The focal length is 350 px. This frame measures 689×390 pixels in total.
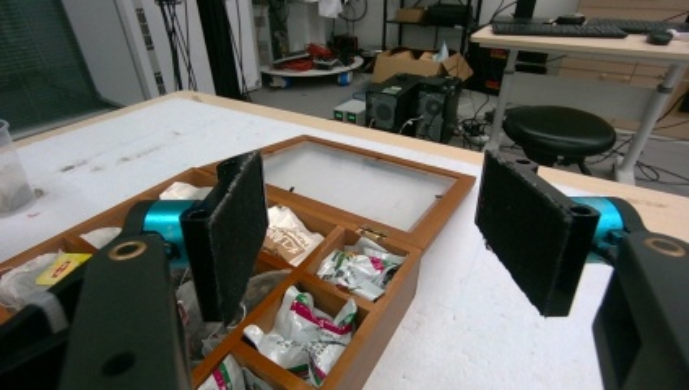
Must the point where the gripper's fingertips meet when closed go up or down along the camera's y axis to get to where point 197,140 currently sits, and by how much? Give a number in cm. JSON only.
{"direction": "up", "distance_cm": 9.5}

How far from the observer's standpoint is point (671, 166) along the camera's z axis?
1.754 meters

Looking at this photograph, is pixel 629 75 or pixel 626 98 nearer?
pixel 626 98

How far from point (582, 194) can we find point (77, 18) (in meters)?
2.752

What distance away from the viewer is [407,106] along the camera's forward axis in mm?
1737

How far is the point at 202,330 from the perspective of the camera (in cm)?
21.6

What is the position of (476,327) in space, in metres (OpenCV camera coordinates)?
(0.101, 0.100, 0.266)

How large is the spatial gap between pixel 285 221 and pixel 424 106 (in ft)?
5.251

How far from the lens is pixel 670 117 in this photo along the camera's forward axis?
1.979 m

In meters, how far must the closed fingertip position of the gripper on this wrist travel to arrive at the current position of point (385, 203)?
0.292

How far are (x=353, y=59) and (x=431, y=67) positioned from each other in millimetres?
910

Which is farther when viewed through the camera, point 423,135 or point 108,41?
point 108,41

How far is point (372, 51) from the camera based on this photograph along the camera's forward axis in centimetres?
316.5

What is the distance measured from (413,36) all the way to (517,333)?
319.6 cm

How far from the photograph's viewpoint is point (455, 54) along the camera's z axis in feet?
8.395

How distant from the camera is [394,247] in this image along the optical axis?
0.881ft

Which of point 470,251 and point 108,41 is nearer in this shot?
point 470,251

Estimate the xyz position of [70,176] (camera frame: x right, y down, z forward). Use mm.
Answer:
(-362, -26, 465)

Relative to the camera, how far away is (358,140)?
0.560 metres

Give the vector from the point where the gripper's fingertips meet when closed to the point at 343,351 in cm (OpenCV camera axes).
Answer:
(-0.9, 7.8, 8.2)

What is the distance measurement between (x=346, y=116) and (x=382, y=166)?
1.589m

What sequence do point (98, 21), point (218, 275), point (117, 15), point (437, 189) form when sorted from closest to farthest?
1. point (218, 275)
2. point (437, 189)
3. point (117, 15)
4. point (98, 21)

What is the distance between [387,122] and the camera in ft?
5.626

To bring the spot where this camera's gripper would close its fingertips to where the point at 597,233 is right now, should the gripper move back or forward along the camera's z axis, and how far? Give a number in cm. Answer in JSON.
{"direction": "back", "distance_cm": 3.4}

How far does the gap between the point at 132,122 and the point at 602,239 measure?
28.21 inches

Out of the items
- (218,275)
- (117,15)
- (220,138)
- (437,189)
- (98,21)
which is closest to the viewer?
(218,275)

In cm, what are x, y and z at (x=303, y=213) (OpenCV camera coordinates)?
(-3.5, 1.6, 30.7)
